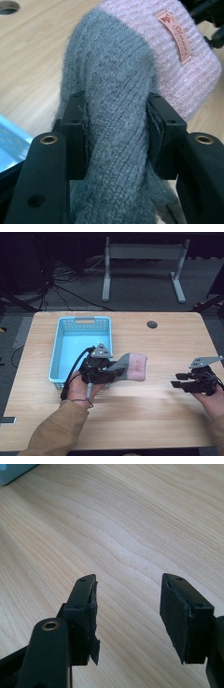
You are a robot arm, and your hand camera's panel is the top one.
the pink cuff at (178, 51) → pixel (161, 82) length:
1 in
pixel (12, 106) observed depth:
10 in
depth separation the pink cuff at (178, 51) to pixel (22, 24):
9 in
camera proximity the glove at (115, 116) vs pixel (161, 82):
The glove at (115, 116)
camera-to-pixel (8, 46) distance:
13 in
